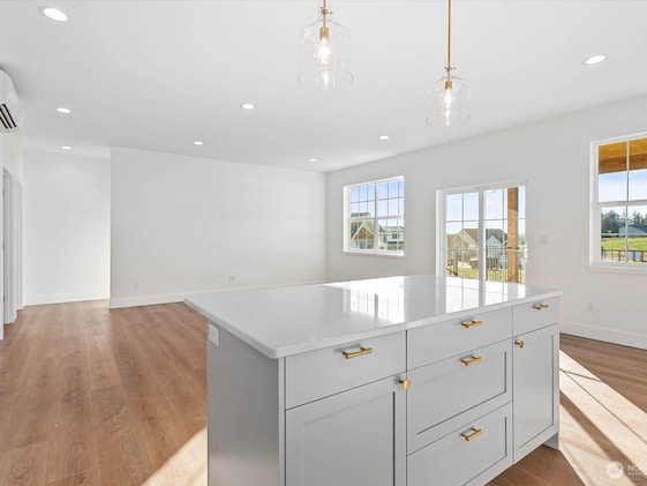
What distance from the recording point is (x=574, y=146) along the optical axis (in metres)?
4.06

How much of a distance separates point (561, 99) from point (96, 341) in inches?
224

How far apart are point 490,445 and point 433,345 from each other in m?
0.65

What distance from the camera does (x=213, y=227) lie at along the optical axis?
664cm

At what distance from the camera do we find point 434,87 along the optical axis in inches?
79.4

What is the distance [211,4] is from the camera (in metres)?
2.20

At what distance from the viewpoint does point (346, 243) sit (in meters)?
7.67

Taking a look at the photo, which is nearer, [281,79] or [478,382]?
[478,382]

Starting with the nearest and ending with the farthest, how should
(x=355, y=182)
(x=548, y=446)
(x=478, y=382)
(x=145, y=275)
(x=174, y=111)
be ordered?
1. (x=478, y=382)
2. (x=548, y=446)
3. (x=174, y=111)
4. (x=145, y=275)
5. (x=355, y=182)

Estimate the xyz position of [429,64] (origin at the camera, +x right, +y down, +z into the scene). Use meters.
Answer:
(0.89, -1.50, 2.94)

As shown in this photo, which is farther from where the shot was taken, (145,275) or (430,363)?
(145,275)

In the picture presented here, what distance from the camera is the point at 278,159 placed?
6.66m

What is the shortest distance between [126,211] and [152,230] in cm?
50

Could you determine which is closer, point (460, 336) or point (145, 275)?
point (460, 336)

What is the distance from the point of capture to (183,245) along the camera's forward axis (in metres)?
6.31

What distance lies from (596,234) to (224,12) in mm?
4366

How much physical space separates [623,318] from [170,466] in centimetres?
442

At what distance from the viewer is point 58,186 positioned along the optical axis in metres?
6.14

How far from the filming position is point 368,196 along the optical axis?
716 centimetres

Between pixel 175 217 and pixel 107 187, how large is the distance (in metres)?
1.58

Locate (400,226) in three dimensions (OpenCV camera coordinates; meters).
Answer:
(1.43, -0.30, 6.46)

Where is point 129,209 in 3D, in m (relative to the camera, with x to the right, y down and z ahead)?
(-3.20, -0.55, 5.79)

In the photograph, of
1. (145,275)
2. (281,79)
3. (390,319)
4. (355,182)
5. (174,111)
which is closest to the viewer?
(390,319)
